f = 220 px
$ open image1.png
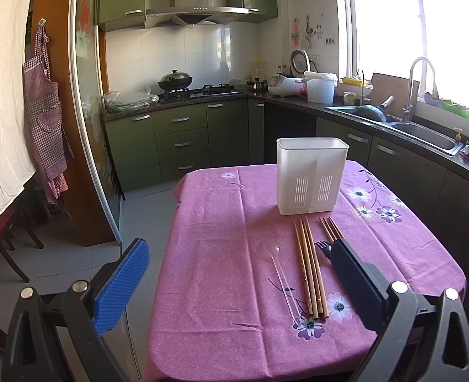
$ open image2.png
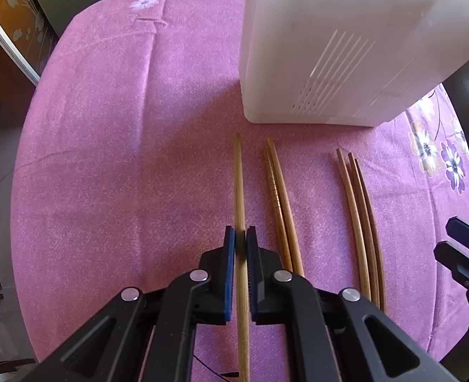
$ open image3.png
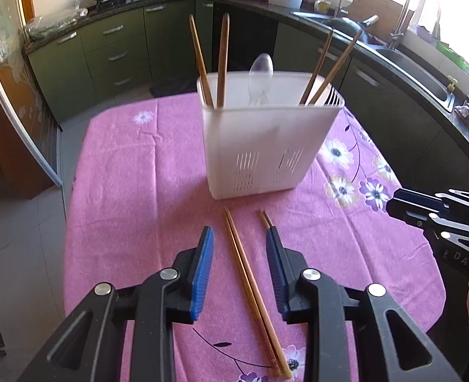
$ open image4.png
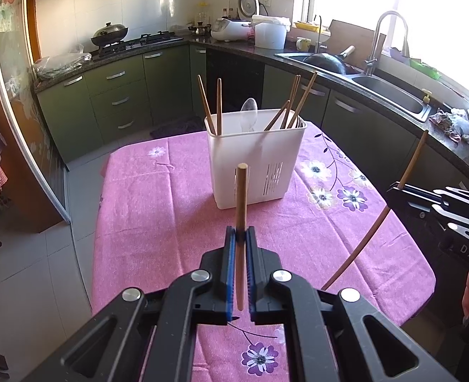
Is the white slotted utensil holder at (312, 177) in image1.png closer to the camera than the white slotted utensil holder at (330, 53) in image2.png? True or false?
False.
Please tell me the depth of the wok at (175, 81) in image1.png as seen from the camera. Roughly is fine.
1.7 meters.
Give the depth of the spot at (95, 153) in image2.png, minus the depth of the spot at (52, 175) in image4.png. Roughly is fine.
-1.0 meters.
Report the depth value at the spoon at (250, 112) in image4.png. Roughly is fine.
0.3 meters.
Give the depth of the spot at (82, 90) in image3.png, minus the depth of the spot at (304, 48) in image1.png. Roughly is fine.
-0.5 meters.
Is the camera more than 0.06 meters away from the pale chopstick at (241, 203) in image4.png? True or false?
True.
